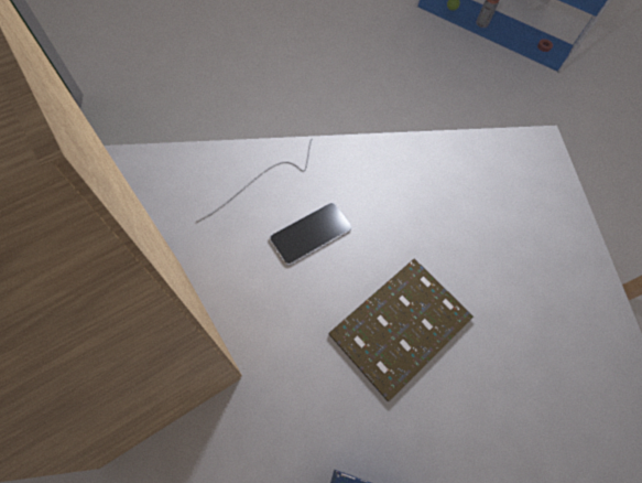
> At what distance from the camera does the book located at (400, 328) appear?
77.8 centimetres.
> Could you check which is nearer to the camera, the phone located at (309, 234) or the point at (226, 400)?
The point at (226, 400).
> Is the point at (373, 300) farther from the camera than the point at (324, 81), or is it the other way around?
The point at (324, 81).
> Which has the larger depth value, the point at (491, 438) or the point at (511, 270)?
The point at (511, 270).
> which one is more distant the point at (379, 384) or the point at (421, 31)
The point at (421, 31).
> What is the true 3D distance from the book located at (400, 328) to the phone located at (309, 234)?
24.8 centimetres.
